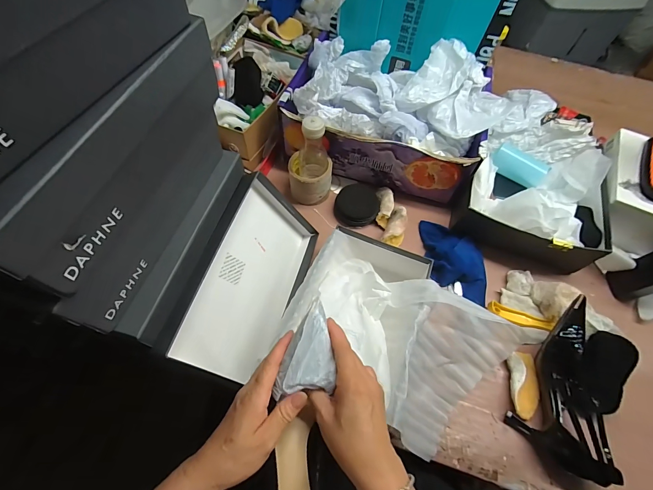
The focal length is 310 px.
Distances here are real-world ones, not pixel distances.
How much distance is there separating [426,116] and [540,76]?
723 mm

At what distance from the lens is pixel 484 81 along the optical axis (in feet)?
1.98

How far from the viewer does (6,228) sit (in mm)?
208

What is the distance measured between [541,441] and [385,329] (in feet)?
0.91

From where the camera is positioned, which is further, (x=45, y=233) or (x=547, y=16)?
(x=547, y=16)

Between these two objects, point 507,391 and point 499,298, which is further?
point 499,298

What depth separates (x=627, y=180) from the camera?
59.6cm

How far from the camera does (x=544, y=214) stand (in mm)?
539

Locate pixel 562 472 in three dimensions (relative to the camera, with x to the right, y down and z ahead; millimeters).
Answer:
(341, 328, 454)

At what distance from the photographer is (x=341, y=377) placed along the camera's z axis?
0.32 m

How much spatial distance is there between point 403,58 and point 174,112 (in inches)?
23.17

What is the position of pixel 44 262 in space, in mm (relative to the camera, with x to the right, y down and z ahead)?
(-216, 13, 241)

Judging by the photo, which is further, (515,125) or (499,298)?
(515,125)

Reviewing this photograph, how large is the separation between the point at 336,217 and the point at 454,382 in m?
0.37

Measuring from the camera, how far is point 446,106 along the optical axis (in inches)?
23.60

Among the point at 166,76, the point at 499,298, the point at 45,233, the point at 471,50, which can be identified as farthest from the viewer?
the point at 471,50

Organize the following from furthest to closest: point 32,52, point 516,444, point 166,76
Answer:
point 516,444 > point 166,76 > point 32,52

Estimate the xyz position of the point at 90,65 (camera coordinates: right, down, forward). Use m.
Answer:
(-0.185, -0.140, 0.247)

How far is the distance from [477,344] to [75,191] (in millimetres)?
541

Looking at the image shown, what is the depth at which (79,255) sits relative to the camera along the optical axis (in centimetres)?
27.2

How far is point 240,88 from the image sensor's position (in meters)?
0.76

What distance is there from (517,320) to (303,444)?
44.3cm

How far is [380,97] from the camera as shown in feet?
2.00
